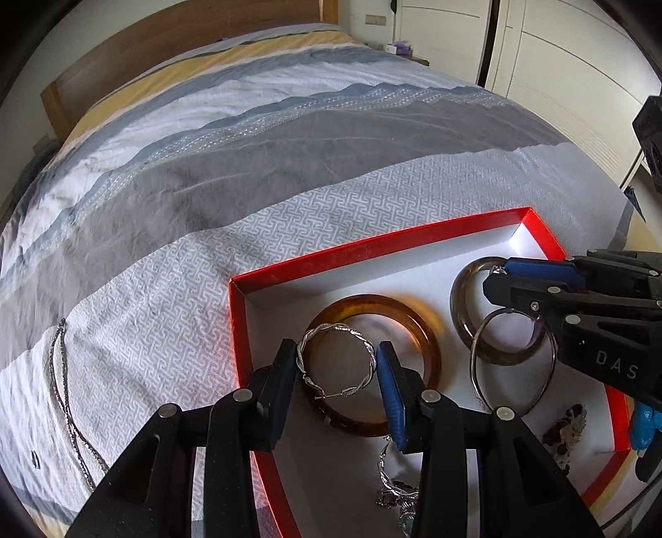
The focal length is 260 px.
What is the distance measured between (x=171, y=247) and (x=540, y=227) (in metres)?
0.27

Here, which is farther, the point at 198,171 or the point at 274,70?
the point at 274,70

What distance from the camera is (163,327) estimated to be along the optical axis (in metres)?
0.13

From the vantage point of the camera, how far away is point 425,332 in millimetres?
129

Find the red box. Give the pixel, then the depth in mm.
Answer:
(372, 244), 127 mm

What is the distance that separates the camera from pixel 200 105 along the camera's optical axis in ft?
1.19

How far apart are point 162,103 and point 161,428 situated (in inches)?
31.23

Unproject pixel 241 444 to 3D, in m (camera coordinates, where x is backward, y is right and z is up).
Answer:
(-0.057, -0.026, -0.045)

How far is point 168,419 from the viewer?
60 millimetres

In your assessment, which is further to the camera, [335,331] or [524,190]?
[524,190]

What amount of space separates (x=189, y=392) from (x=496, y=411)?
0.14 metres

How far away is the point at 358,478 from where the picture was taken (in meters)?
0.10

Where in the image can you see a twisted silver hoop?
(337,362)

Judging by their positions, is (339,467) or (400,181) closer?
(339,467)

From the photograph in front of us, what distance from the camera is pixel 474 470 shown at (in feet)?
0.30

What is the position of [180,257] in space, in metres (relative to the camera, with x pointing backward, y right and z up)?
(-0.157, -0.111, 0.017)

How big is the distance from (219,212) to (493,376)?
0.731 feet

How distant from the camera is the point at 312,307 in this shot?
0.456 ft

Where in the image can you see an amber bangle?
(426,335)

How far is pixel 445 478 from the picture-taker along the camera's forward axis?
0.144 feet
